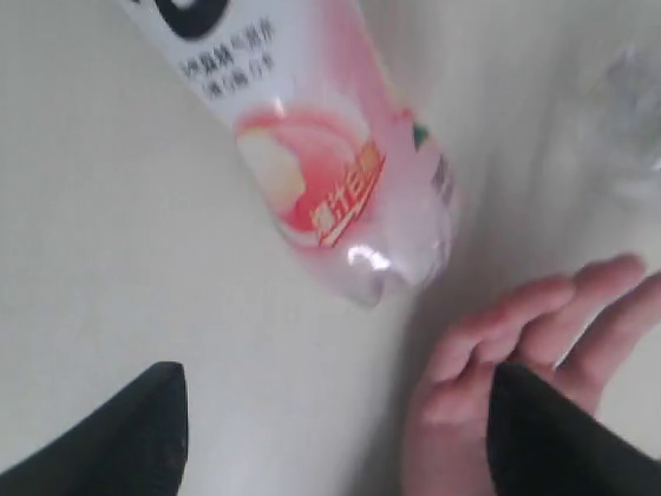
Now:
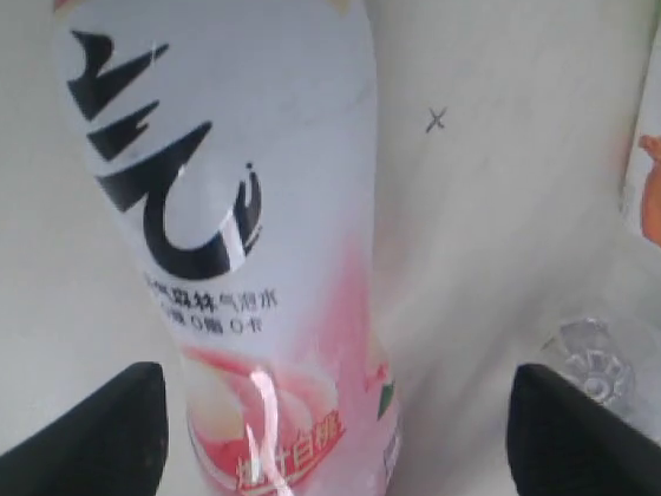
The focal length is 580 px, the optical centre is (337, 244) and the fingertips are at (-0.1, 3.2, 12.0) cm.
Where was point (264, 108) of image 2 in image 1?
out of view
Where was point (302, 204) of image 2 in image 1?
out of view
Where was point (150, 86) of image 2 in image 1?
out of view
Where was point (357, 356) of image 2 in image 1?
[373, 90]
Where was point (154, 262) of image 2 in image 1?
[176, 33]
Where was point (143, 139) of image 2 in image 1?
out of view
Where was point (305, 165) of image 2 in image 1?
out of view
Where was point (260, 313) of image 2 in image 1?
[266, 46]
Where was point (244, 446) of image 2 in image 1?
[310, 196]
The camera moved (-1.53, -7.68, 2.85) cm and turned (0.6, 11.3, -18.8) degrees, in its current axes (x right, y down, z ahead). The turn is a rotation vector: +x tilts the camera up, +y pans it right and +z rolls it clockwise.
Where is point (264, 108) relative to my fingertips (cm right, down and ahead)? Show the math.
Match in image 1: out of view, so can't triangulate
Depth by eye ≈ 10.6 cm
Right of the camera = (x - centre x) × depth / focal length = (264 - 337) × 10.6 / 580 = -1.3 cm
Down from the camera = (y - centre y) × depth / focal length = (108 - 244) × 10.6 / 580 = -2.5 cm
Offset = (right, down, depth) - fingertips = (-1.3, -2.5, 10.6) - (-0.1, 3.2, 12.0) = (-1.2, -5.7, -1.4) cm
Between the fingers? no
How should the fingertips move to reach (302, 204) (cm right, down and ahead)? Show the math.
Match in image 1: out of view, so can't triangulate
Depth by eye ≈ 12.1 cm
Right of the camera = (x - centre x) × depth / focal length = (302 - 337) × 12.1 / 580 = -0.7 cm
Down from the camera = (y - centre y) × depth / focal length = (204 - 244) × 12.1 / 580 = -0.8 cm
Offset = (right, down, depth) - fingertips = (-0.7, -0.8, 12.1) - (-0.1, 3.2, 12.0) = (-0.6, -4.0, 0.1) cm
Between the fingers? no
